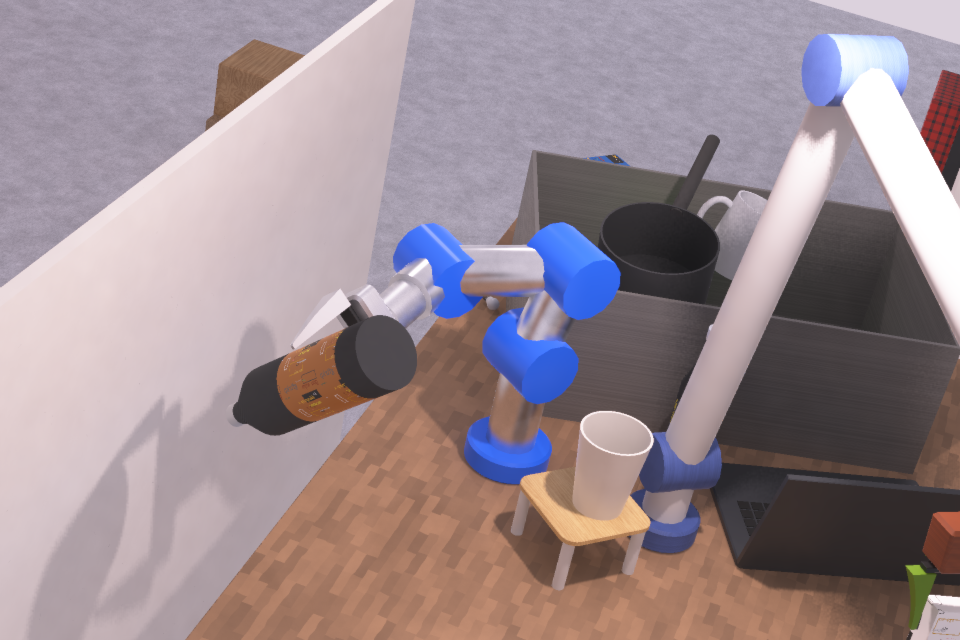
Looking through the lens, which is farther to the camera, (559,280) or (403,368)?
(559,280)

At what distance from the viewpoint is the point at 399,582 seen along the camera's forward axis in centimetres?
207.2

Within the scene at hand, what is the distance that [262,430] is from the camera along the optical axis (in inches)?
81.37

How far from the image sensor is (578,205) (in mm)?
2696

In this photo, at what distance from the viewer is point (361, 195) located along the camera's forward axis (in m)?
2.912

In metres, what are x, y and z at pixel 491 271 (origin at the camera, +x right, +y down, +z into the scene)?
(0.015, -0.062, 2.181)

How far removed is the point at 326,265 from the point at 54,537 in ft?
2.788

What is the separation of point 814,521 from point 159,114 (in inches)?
128.73

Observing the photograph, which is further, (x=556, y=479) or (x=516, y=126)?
(x=516, y=126)

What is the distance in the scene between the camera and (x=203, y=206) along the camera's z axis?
7.368ft

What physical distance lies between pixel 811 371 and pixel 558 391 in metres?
0.393

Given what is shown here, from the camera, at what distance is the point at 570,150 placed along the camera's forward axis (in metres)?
5.288

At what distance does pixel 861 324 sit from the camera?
280.6cm

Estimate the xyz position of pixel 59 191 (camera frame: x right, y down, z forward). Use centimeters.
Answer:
(-111.0, -33.9, 450.4)

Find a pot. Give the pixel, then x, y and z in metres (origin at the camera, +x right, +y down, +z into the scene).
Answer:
(665, 242), at (0.271, -0.113, 2.495)

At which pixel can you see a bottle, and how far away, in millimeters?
(326, 377), 1941 millimeters

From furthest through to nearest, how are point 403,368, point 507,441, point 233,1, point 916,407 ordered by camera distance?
point 233,1 > point 916,407 > point 507,441 > point 403,368

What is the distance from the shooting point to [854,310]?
279.2 centimetres

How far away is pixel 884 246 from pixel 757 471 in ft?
1.768
